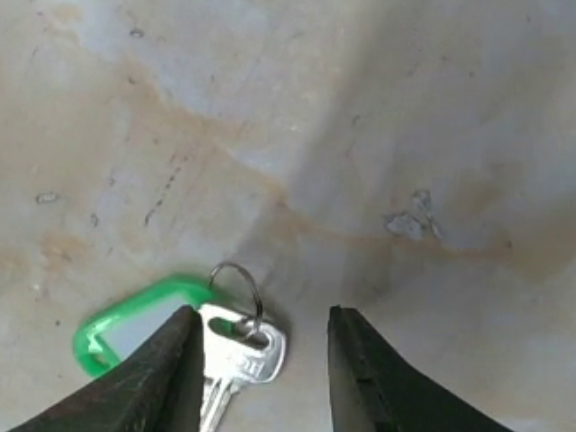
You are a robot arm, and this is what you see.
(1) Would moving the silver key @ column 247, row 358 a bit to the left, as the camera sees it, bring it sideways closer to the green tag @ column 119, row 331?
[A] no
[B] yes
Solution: B
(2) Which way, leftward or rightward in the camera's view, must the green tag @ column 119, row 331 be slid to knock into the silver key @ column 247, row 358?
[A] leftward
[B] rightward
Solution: B
